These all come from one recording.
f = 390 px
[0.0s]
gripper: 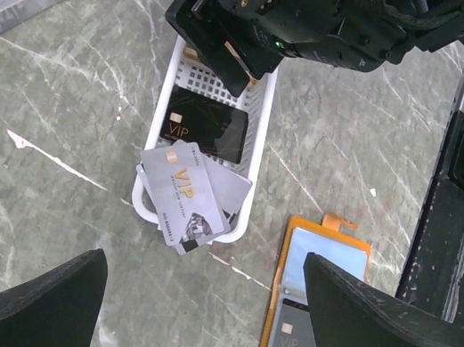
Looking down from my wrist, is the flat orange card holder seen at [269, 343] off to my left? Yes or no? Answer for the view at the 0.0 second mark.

no

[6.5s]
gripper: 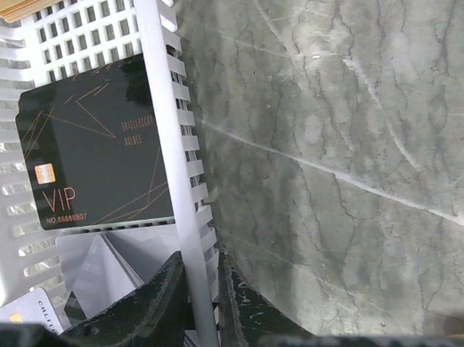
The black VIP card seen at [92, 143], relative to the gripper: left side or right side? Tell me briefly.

Going by the photo, left.

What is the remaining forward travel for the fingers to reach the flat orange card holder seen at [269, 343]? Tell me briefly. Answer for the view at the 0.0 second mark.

Roughly 5.8 cm.

